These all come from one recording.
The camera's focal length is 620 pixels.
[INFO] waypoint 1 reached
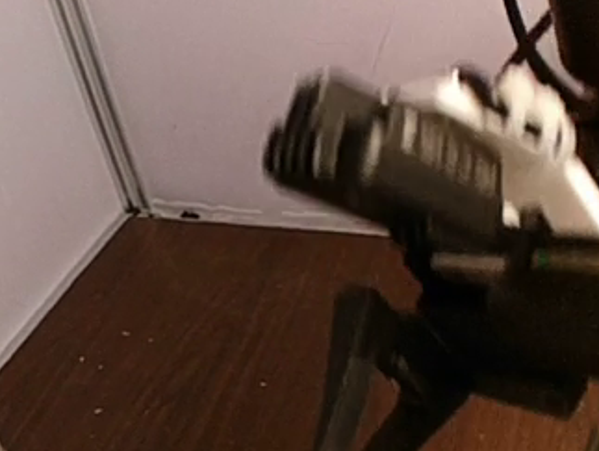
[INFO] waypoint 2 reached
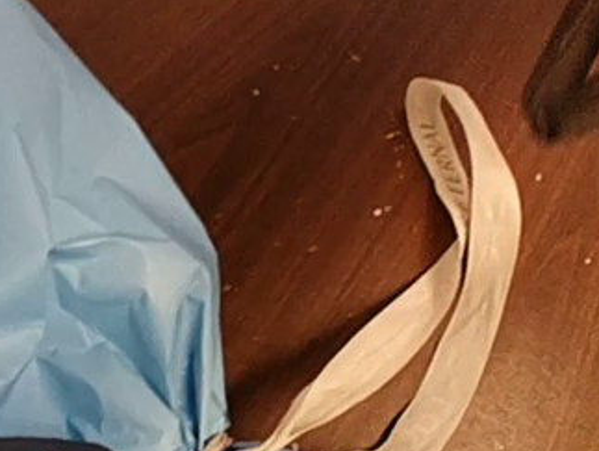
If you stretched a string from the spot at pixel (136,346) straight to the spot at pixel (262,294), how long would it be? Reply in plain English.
Looks like 93 millimeters.

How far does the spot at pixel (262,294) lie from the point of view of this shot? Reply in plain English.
Maybe 276 millimeters.

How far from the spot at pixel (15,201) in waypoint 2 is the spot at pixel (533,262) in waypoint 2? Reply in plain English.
The distance is about 255 millimeters.

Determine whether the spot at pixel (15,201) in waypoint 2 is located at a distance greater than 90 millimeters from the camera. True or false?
True.

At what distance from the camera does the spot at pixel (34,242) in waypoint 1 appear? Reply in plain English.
Close to 756 millimeters.

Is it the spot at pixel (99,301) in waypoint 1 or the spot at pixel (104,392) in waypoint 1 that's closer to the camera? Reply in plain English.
The spot at pixel (104,392) in waypoint 1 is closest.

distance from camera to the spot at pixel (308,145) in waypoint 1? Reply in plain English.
Roughly 130 millimeters from the viewpoint.

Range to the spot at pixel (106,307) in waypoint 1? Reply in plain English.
Depth: 730 millimeters.

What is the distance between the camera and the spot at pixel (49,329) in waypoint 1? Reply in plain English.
Depth: 711 millimeters.

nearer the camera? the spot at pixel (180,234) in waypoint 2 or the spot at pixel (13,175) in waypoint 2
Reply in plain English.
The spot at pixel (13,175) in waypoint 2 sits closer.

